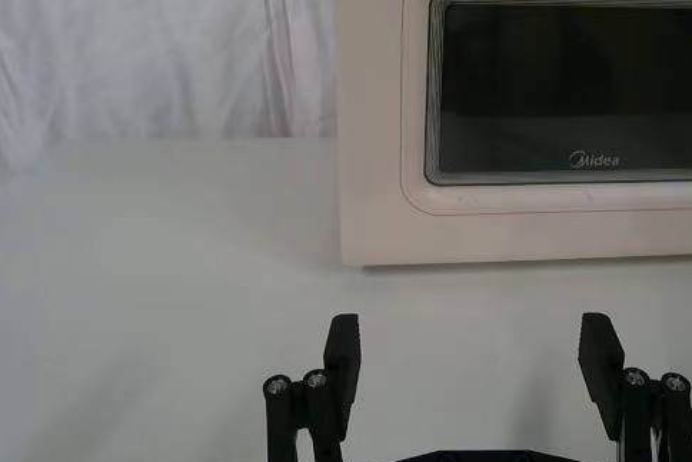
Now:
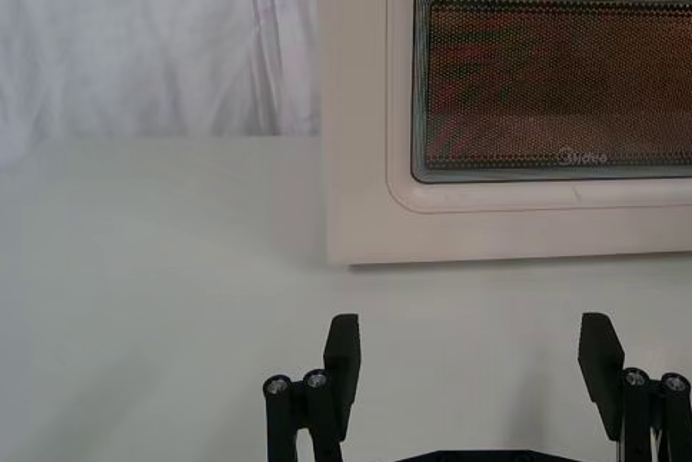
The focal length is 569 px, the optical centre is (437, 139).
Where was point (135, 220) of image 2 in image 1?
[149, 221]
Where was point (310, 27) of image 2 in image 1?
[322, 30]
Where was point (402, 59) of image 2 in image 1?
[416, 62]
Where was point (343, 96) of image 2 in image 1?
[358, 99]
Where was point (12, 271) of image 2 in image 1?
[30, 270]
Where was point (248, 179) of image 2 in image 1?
[260, 181]
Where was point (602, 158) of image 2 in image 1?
[614, 161]
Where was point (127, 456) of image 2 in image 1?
[146, 454]
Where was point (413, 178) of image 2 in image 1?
[427, 180]
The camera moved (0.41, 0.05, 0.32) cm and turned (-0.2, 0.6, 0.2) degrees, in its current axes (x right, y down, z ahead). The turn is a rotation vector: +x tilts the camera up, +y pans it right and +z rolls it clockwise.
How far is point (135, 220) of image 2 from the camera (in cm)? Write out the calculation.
In image 1: (149, 221)
Lens distortion: small
Corrected for the turn = (149, 221) rotated by (0.2, -0.6, -0.2) degrees = (142, 220)
Parallax in x = 142 - 135 = 7 px, too small to triangulate
Depth ≈ 44.8 cm
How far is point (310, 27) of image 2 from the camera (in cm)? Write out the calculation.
In image 1: (322, 30)
Lens distortion: small
Corrected for the turn = (322, 30) rotated by (0.2, -0.6, -0.2) degrees = (315, 28)
Parallax in x = 315 - 310 = 5 px, too small to triangulate
Depth ≈ 65.1 cm
